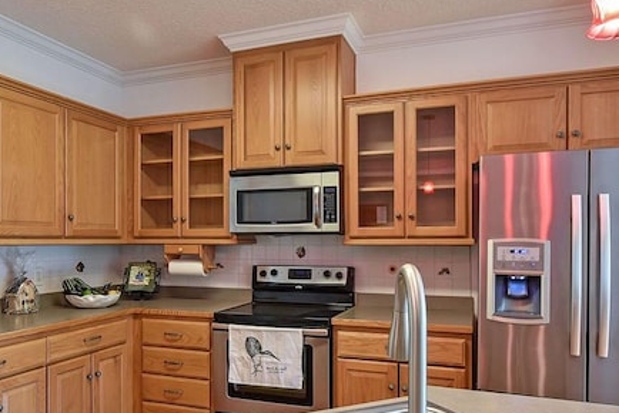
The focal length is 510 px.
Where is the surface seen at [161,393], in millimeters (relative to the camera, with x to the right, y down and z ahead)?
(-894, 1136, 2958)

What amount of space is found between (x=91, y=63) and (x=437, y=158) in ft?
7.90

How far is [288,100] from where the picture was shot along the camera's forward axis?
10.2ft

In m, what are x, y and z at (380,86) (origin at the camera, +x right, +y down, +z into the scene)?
(0.43, -0.76, 3.35)

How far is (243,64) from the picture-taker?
321cm

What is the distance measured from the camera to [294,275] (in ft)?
11.1

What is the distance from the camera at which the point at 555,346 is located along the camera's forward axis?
2.29m

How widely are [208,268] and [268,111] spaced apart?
1129mm

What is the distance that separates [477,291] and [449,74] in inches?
56.0

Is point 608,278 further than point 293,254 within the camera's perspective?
No

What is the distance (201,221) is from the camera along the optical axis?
11.0 feet

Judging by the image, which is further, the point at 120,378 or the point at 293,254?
the point at 293,254

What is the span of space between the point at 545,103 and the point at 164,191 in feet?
7.63

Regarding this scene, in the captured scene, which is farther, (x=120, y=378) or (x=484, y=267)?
(x=120, y=378)

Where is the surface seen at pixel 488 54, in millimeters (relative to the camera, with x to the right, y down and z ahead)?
(1039, -888, 3215)

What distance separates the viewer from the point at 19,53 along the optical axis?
296 centimetres

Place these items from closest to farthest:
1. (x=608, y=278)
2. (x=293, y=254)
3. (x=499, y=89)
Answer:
(x=608, y=278) < (x=499, y=89) < (x=293, y=254)

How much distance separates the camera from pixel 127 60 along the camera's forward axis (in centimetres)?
355

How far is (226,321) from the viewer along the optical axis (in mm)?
2873

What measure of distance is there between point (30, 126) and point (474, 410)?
2544 mm

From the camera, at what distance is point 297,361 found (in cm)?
271

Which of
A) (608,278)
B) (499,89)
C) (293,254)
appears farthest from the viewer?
(293,254)

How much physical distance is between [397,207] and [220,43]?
153cm
